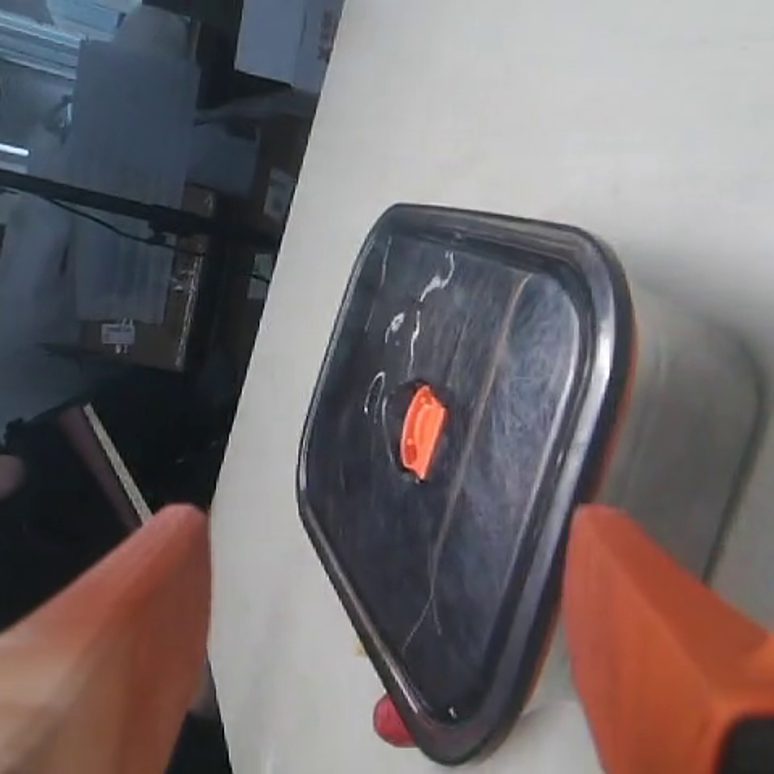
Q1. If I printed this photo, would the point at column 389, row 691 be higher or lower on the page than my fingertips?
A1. lower

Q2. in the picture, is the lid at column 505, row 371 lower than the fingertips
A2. no

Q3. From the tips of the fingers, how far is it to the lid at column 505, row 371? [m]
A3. 0.116 m

